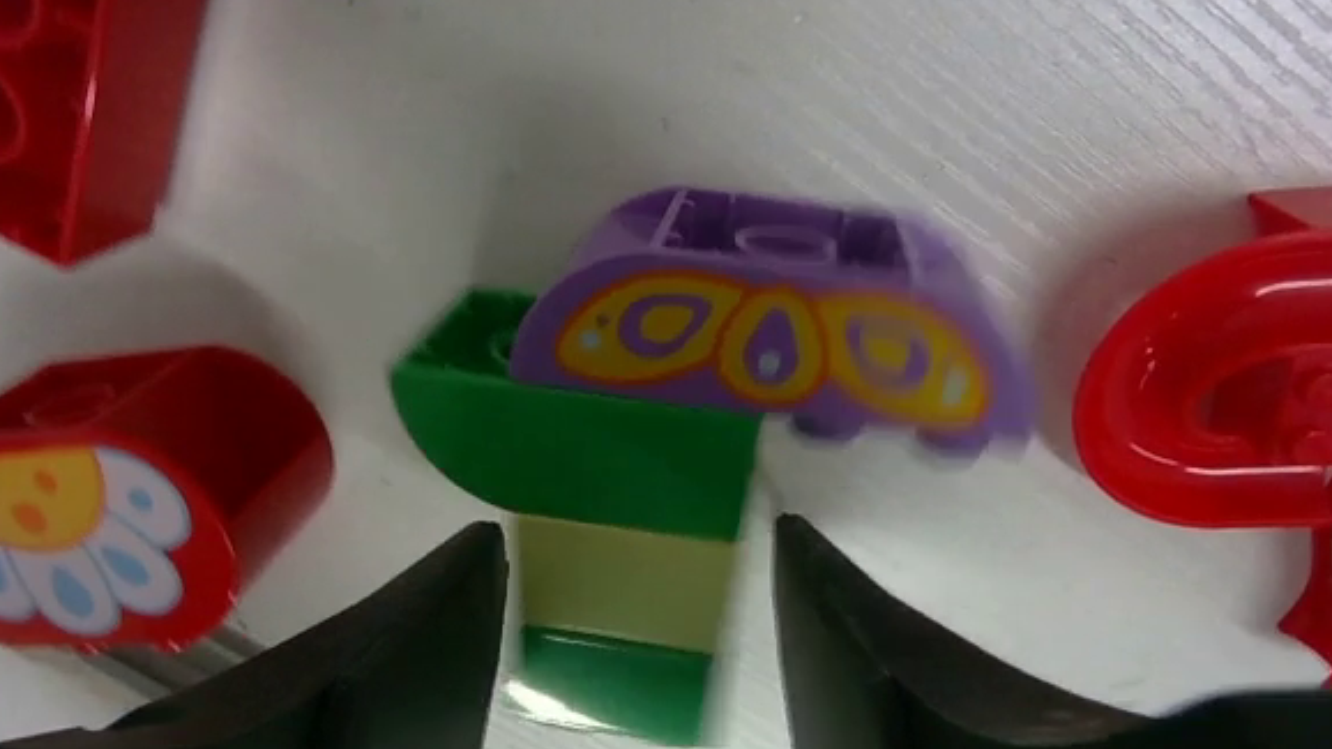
- From end to end, how long is the square yellow-green brick at (616,584)?
- approximately 0.030 m
